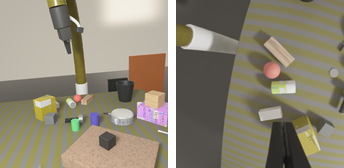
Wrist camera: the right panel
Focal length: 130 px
the battery horizontal side vs hand:
right
the coin side-to-side offset from the gripper axis:
right: 164 millimetres
delta to the box @ [306, 135] (gripper frame):
right: 74 millimetres, down: 142 millimetres and forward: 140 millimetres
L/R offset from the gripper to the ball:
left: 7 millimetres
fingertips to the coin along approach axis:
237 millimetres
